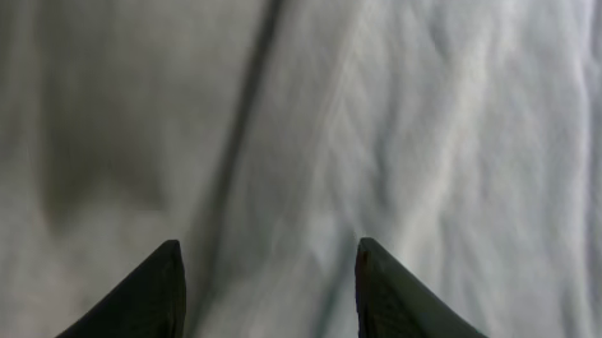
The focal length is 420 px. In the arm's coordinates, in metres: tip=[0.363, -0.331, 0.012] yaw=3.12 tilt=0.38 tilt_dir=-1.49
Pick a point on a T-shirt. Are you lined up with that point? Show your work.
T-shirt: at (439, 75)
Spot straight below the gripper: (271, 236)
Offset right in the image: about 0.042 m
Offset up in the image: about 0.043 m
Image right, in the arm's axes = (cos(yaw), sin(yaw)) = (cos(3.12), sin(3.12)) = (-1.000, 0.022)
Image up, in the arm's axes = (-sin(yaw), cos(yaw)) = (-0.022, -1.000)
Move = offset right * image right + offset up * image up = 0.042 * (-1.000, 0.022) + 0.043 * (-0.022, -1.000) = (-0.043, -0.042) m
Goal = tip + move = (0.363, -0.331) + (-0.043, -0.042) = (0.320, -0.373) m
Length of the move = sqrt((-0.043)^2 + (-0.042)^2) = 0.060 m
Lined up (within 0.02 m)? 0.060 >= 0.02, so no
